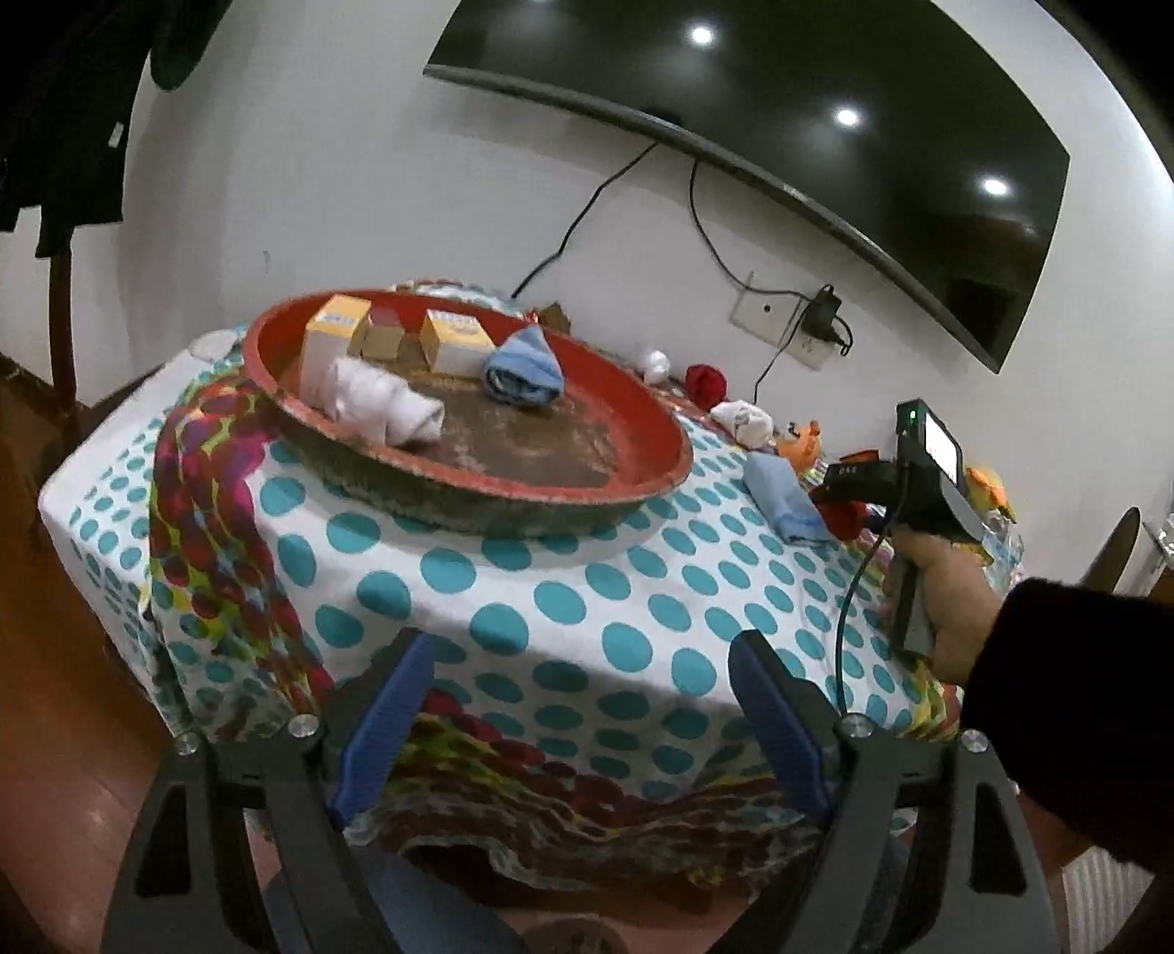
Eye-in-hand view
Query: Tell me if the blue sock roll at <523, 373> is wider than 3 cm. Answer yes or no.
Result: yes
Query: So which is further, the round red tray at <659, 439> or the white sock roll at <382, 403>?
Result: the round red tray
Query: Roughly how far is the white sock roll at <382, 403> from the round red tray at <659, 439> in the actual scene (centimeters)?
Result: 21.3 cm
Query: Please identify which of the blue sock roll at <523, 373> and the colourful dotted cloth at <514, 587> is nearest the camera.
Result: the colourful dotted cloth
